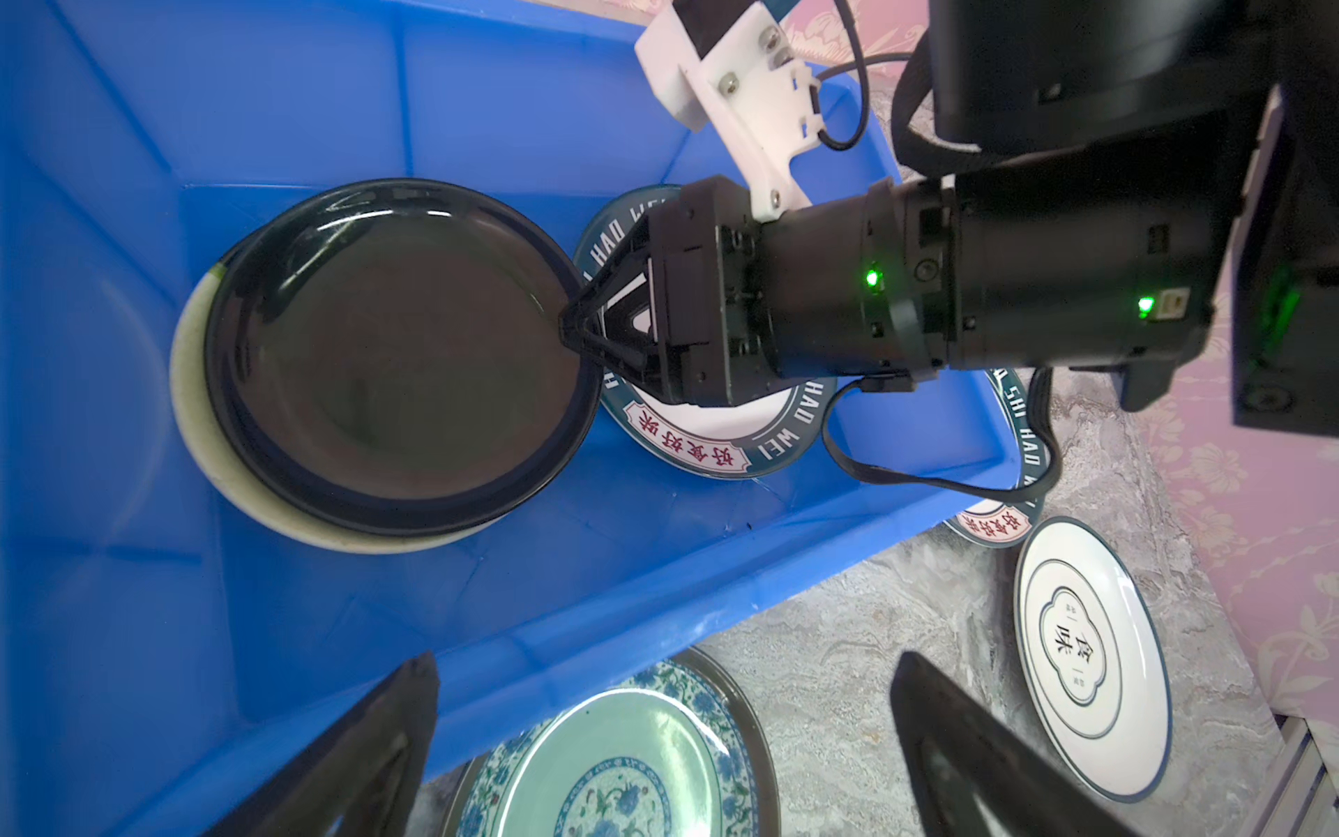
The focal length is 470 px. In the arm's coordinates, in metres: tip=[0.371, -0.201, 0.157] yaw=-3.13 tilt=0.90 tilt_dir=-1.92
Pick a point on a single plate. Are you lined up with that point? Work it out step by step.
Single plate: at (713, 438)
Going straight down, the gripper lands at: (591, 656)
Error right in the picture ~ 0.089 m
Error up in the picture ~ 0.093 m
Picture right, in the arm's axes = (cos(yaw), sin(yaw)) = (cos(-3.13), sin(-3.13)) = (-1.000, -0.012)
Picture up, in the arm's axes = (-sin(yaw), cos(yaw)) = (0.012, -1.000)
Move = error right * picture right + error up * picture up = 0.089 * (-1.000, -0.012) + 0.093 * (0.012, -1.000) = (-0.088, -0.094) m
New position = tip + move = (0.371, -0.201) + (-0.088, -0.094) = (0.283, -0.295) m
Length of the move = sqrt((-0.088)**2 + (-0.094)**2) = 0.129 m
Lined up (within 0.02 m)? 0.129 >= 0.02, so no
